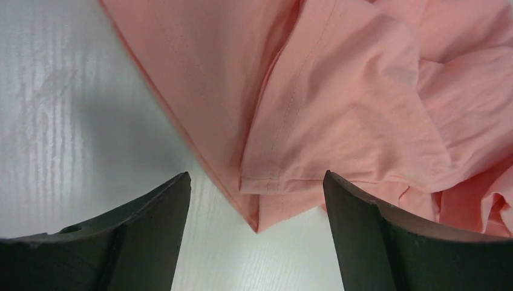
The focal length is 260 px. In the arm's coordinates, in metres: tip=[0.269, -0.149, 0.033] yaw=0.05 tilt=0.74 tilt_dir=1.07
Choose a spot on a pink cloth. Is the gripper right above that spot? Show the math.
Pink cloth: at (353, 87)
Spot straight below the gripper: (244, 168)
Gap right in the image ≈ 0.070 m
Gap up in the image ≈ 0.050 m
Image right, in the arm's axes = (cos(yaw), sin(yaw)) = (cos(0.05), sin(0.05)) = (0.999, 0.050)
Image up, in the arm's axes = (-sin(yaw), cos(yaw)) = (-0.050, 0.999)
Move = gap right × image right + gap up × image up = 0.070 × (0.999, 0.050) + 0.050 × (-0.050, 0.999) = (0.067, 0.053) m
New position = tip + move = (0.269, -0.149) + (0.067, 0.053) = (0.336, -0.096) m
Distance to move = √(0.067² + 0.053²) = 0.085 m
Lined up (within 0.02 m)? 0.085 ≥ 0.02, so no
